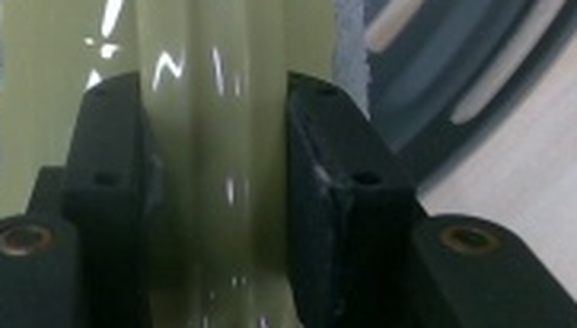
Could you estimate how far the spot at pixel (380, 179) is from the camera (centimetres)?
8.0 cm
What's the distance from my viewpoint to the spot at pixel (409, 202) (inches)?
3.1 in
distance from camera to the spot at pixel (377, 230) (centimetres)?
8.0 cm
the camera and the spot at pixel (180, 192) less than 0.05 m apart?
Nope
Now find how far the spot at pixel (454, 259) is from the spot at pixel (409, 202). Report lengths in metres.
0.008 m
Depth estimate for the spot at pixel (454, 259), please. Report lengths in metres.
0.074 m
